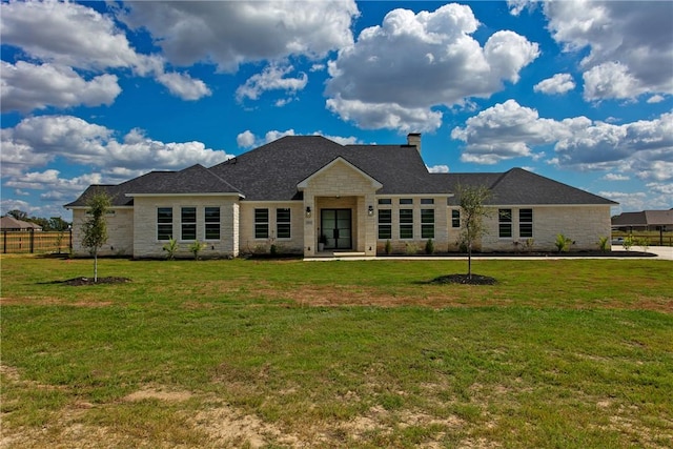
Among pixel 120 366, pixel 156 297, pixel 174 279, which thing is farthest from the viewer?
pixel 174 279

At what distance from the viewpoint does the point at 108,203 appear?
13984mm

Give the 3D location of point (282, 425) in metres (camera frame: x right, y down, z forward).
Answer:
(-0.50, 1.87, 3.89)

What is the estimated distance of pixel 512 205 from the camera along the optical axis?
2550cm

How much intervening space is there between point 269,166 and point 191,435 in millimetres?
24617

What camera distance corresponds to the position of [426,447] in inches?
138

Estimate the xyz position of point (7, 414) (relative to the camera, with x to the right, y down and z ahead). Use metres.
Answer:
(-3.24, 1.88, 4.13)

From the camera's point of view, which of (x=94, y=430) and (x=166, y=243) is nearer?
(x=94, y=430)

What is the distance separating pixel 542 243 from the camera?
25.7 meters

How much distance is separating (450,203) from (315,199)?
8477 millimetres

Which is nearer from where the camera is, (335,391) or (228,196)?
(335,391)

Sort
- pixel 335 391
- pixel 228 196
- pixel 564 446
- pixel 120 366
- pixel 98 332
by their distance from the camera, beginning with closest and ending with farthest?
pixel 564 446
pixel 335 391
pixel 120 366
pixel 98 332
pixel 228 196

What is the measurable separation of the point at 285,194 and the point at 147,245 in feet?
26.8

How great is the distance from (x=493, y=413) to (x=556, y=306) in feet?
19.8

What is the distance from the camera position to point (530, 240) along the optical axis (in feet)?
83.9

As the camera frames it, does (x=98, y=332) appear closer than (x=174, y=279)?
Yes

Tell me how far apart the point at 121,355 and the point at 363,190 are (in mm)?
18210

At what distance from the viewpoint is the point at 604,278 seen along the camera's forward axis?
14.2 metres

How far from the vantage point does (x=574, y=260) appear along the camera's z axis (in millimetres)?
21078

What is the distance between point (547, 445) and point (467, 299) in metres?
6.81

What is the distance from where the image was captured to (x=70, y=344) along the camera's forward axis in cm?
645

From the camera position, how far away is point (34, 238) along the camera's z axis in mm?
30016

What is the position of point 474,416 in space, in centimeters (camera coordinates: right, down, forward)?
(133, 185, 403)
